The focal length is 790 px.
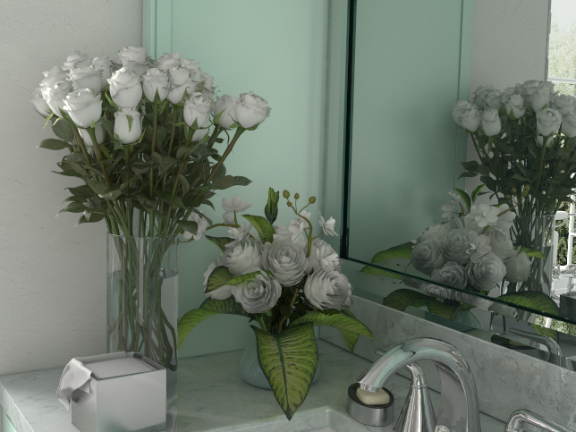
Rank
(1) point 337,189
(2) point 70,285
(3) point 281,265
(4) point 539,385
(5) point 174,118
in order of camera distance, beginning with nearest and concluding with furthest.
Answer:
(4) point 539,385 < (5) point 174,118 < (3) point 281,265 < (2) point 70,285 < (1) point 337,189

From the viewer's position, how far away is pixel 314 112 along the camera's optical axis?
6.02 feet

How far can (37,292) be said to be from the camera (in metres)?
1.63

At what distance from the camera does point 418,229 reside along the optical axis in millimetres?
1588

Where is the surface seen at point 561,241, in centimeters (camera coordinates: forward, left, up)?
(127, -45, -4)

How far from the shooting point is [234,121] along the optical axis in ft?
4.57

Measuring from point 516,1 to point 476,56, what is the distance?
13cm

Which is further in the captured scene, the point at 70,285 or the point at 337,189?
the point at 337,189

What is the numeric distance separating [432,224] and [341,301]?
0.79 ft

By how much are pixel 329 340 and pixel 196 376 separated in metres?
0.38

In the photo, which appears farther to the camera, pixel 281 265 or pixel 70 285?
pixel 70 285

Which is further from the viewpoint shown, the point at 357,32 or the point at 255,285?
the point at 357,32

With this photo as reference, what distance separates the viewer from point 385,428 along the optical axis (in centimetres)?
135

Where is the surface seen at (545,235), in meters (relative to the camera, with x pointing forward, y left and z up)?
(1.30, -0.43, -0.03)

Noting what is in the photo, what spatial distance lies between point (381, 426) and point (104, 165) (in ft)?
2.13

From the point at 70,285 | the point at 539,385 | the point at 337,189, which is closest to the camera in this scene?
the point at 539,385

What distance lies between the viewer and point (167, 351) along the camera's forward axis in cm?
148

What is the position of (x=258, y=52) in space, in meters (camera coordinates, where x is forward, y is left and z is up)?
(1.75, 0.06, 0.36)

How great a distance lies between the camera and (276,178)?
1808 mm

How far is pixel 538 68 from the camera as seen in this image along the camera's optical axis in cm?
129

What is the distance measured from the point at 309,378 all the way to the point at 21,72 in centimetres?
81

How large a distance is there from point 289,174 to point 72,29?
0.56m

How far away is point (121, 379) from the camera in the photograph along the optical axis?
129cm
